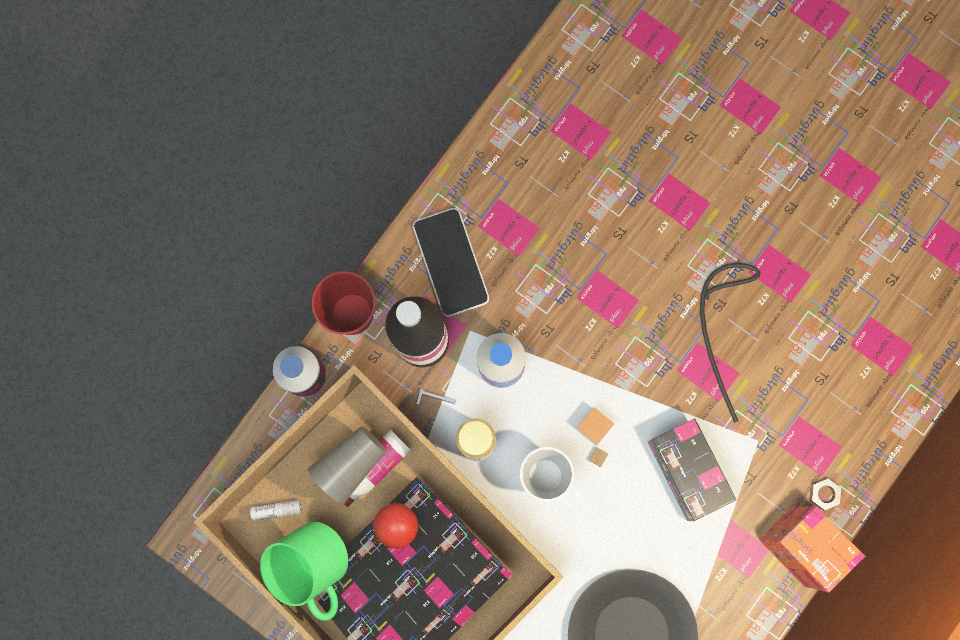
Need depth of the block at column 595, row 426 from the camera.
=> That's 6.7 feet.
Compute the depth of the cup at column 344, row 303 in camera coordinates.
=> Approximately 6.9 feet.
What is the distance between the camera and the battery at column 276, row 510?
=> About 6.8 feet from the camera.
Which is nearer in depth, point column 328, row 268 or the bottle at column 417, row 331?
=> It looks like the bottle at column 417, row 331 is nearer.
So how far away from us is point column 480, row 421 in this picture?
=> Roughly 6.4 feet.
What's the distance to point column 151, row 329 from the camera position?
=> Close to 10.0 feet.
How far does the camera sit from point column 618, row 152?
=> Around 7.0 feet.
